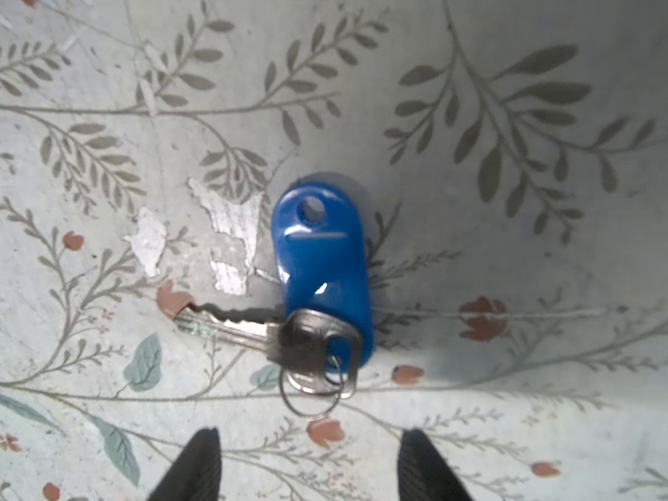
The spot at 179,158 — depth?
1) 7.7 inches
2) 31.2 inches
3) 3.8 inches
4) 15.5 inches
3
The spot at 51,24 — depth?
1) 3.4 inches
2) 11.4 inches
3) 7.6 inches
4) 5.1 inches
1
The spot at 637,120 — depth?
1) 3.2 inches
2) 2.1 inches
1
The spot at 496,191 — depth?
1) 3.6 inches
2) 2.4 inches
1
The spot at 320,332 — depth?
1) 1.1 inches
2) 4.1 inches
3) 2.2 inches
2
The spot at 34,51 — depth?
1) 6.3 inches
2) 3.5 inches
2
